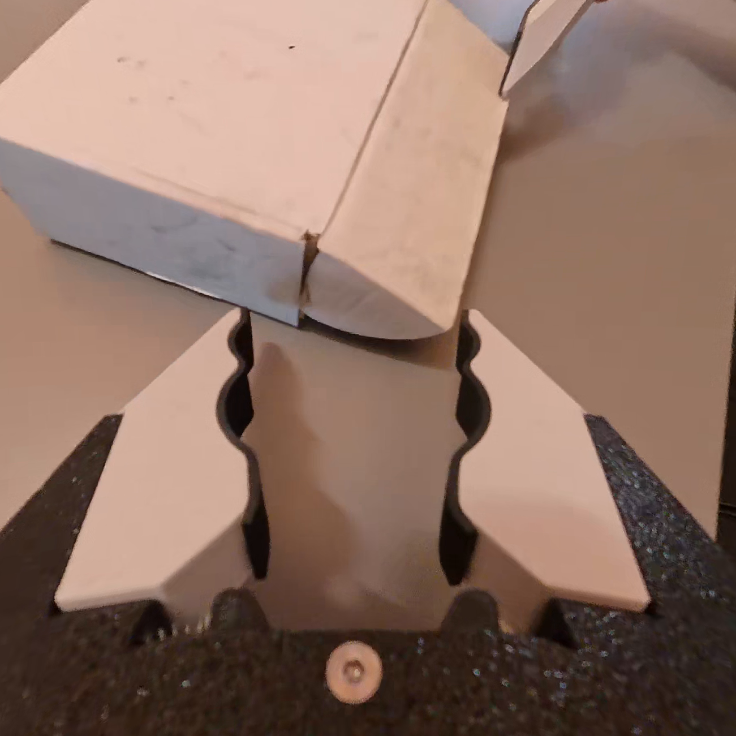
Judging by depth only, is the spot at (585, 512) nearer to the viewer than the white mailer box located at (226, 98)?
yes

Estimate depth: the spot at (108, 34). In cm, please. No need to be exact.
approximately 15 cm

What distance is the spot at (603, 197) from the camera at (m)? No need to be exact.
approximately 0.24 m

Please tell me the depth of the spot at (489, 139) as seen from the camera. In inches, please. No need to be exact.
approximately 7 in

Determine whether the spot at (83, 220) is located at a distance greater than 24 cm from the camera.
no

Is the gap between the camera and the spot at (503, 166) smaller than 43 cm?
yes

